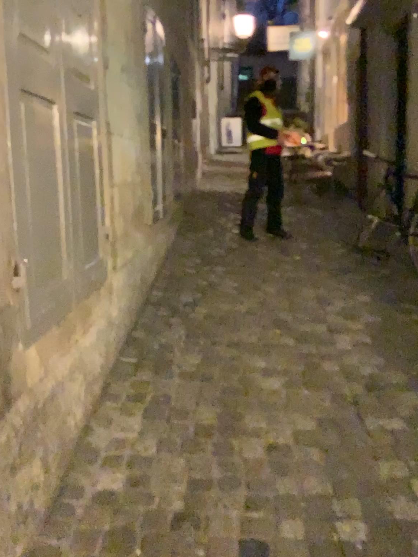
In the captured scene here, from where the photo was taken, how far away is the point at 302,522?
1.85 metres

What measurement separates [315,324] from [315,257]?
5.13 feet

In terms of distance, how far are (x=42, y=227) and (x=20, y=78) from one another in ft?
1.62

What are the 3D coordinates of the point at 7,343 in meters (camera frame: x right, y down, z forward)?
(-0.56, 0.18, 1.60)

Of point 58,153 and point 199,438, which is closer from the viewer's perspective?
point 58,153

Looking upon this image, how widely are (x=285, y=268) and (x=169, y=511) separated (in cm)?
304

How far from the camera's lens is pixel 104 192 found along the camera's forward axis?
9.59 ft

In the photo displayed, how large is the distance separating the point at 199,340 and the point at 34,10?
1.97 m

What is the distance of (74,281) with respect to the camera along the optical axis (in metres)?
2.37

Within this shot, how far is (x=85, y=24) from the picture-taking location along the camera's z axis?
243cm

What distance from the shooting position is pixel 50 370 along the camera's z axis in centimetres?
199

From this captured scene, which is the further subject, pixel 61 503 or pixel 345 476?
pixel 345 476

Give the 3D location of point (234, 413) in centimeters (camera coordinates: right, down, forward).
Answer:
(11, 58, 248)

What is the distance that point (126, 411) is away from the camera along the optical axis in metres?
2.47

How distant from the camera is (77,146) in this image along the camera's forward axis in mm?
2368

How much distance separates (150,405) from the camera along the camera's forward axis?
2.53 meters

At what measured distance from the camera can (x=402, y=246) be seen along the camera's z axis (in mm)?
4918

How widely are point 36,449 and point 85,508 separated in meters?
0.27

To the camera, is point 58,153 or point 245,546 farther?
point 58,153

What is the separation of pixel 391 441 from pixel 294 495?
535 millimetres

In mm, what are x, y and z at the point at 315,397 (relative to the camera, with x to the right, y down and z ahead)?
(487, 542, 2621)

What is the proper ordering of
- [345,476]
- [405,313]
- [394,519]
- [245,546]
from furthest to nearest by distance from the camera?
[405,313] > [345,476] > [394,519] > [245,546]

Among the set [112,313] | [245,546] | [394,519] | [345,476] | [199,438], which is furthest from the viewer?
[112,313]
